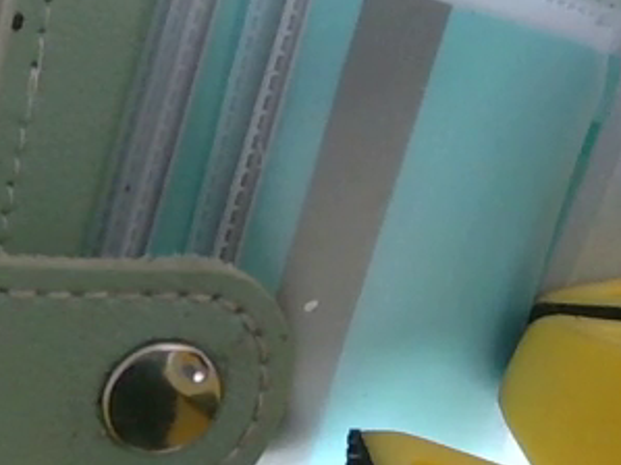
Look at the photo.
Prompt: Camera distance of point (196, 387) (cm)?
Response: 6.7 cm

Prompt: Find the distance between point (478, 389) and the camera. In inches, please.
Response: 4.9 in

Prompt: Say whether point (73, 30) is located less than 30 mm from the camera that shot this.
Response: No

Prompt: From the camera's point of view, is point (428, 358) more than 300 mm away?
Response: No

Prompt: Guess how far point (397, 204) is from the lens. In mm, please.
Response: 101 mm

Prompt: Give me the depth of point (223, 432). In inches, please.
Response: 2.7 in

